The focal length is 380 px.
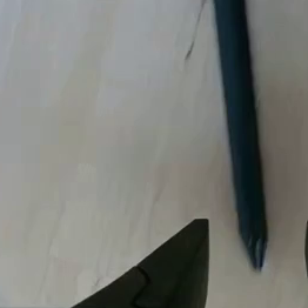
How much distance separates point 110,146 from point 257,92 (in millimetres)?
54

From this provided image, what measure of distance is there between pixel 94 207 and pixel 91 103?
1.45 inches

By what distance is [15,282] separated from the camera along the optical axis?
0.152m

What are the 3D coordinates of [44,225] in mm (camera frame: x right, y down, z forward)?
(-40, 26, 146)

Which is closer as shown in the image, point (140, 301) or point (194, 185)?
point (140, 301)

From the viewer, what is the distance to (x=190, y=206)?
0.426 ft

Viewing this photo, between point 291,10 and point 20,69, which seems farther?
point 20,69

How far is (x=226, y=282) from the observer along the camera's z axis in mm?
128

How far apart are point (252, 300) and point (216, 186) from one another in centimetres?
4.2

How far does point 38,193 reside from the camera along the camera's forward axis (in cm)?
14.6

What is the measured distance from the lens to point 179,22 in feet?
0.412

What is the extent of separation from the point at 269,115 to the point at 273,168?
0.017 metres

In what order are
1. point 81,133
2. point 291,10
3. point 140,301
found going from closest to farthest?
1. point 140,301
2. point 291,10
3. point 81,133

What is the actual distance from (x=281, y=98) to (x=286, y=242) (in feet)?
0.157

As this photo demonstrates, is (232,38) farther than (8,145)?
No

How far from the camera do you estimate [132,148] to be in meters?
0.134

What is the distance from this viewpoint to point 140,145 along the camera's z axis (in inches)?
5.24

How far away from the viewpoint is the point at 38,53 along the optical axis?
14.1 centimetres

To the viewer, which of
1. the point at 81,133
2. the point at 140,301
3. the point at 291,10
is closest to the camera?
the point at 140,301

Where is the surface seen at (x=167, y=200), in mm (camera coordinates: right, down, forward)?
(5, 16, 132)

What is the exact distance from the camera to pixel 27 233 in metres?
0.149

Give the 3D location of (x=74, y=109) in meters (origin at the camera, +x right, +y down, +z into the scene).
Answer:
(-0.027, -0.016, 0.139)
